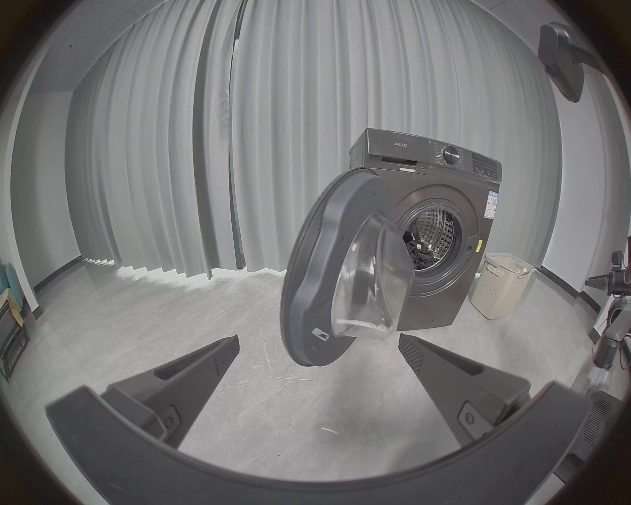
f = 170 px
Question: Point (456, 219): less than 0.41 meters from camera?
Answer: Nope

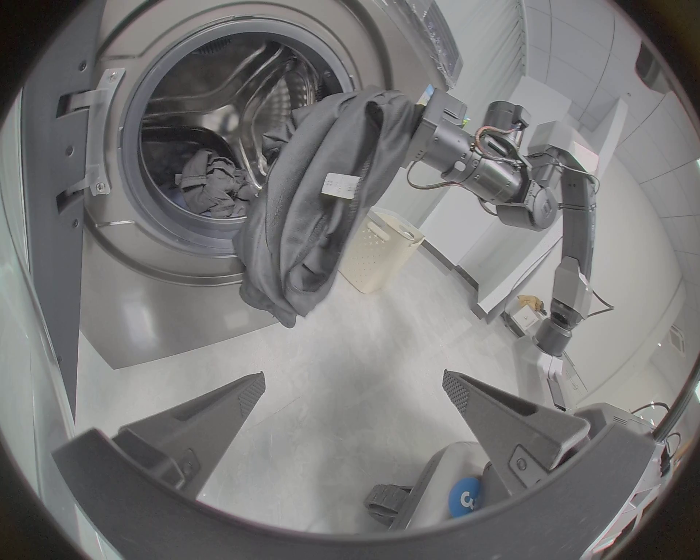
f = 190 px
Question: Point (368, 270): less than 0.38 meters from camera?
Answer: Nope

